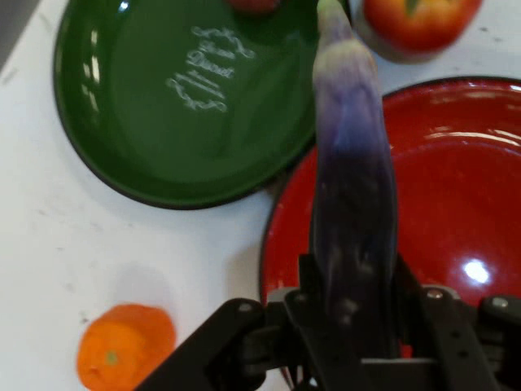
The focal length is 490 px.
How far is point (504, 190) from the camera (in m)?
0.314
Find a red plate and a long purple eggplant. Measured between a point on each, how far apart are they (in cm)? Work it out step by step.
Red plate: pixel (455, 204), depth ~ 32.2 cm
Long purple eggplant: pixel (351, 187), depth ~ 15.8 cm
Difference in the image plane ~ 9.7 cm
Depth difference = 32.2 - 15.8 = 16.4 cm
Distance = sqrt(difference in the image plane**2 + depth difference**2) = sqrt(9.7**2 + 16.4**2) = 19.1 cm
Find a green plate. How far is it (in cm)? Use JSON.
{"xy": [179, 107], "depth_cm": 38.2}
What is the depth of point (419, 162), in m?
0.326
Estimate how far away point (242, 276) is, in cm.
35.9
